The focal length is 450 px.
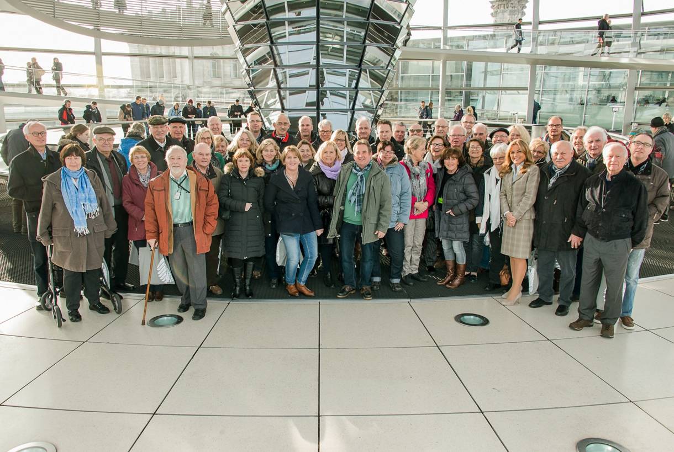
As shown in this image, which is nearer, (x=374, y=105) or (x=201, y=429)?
(x=201, y=429)

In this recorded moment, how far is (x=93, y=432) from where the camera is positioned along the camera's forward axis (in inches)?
114

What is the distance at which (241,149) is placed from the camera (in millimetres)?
5113

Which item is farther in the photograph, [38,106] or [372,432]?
[38,106]

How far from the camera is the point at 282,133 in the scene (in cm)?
695

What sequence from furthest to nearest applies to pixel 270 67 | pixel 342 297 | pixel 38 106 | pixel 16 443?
1. pixel 38 106
2. pixel 270 67
3. pixel 342 297
4. pixel 16 443

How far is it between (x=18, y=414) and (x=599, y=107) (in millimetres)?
27324

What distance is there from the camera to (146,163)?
5035mm

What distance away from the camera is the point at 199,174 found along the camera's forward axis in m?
4.71

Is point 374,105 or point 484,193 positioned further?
point 374,105

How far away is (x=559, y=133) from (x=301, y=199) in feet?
12.1

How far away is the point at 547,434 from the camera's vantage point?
2.92 m

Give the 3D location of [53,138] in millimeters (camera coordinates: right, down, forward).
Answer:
(-7751, -2390, 12203)

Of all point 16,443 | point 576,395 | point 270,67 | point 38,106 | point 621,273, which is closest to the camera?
point 16,443

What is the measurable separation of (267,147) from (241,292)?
1.78 m

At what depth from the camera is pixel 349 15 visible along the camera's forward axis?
9383 mm

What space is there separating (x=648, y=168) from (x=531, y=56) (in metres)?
19.5

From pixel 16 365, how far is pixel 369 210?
3640 mm

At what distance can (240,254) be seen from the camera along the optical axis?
515cm

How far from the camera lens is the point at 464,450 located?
2764 millimetres

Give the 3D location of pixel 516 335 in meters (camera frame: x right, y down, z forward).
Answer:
(1.75, 1.07, 4.36)

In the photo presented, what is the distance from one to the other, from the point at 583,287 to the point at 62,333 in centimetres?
519

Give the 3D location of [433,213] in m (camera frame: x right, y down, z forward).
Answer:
(1.30, -0.17, 5.99)
